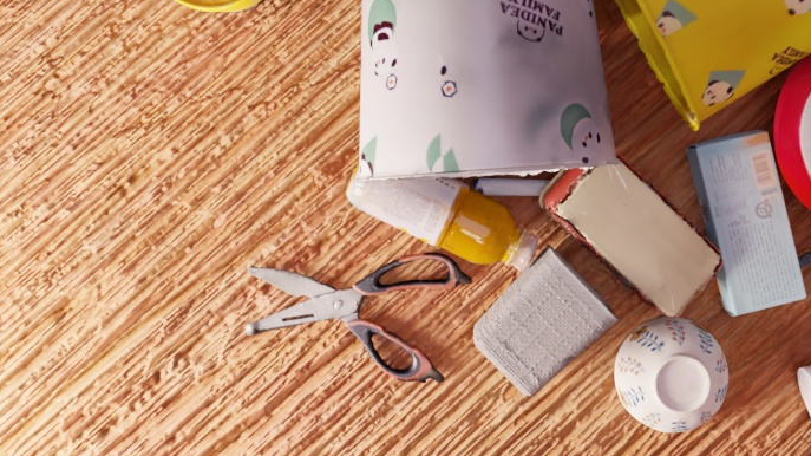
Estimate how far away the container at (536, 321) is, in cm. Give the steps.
Edge pixels: (495, 367), (585, 282)
Physical size ≈ 11.9 cm
Size in the image = √((585 - 495)² + (367 - 282)²) = 124 px
Focal length ≈ 1080 px
Depth = focal length × physical size / size in the image = 1080 × 11.9 / 124 = 103.6 cm
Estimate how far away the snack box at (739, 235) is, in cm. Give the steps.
Edge pixels: (725, 136), (767, 309)
Physical size ≈ 17.7 cm
Size in the image = √((767 - 725)² + (309 - 136)²) = 178 px
Depth = focal length × physical size / size in the image = 1080 × 17.7 / 178 = 107.4 cm
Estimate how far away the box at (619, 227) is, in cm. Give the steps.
Edge pixels: (557, 174), (695, 295)
Physical size ≈ 17.6 cm
Size in the image = √((695 - 557)² + (295 - 174)²) = 184 px
Depth = focal length × physical size / size in the image = 1080 × 17.6 / 184 = 103.3 cm
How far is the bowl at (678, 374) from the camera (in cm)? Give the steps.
Edge pixels: (671, 317), (671, 432)
Physical size ≈ 11.3 cm
Size in the image = 432 - 317 = 115 px
Depth = focal length × physical size / size in the image = 1080 × 11.3 / 115 = 106.1 cm
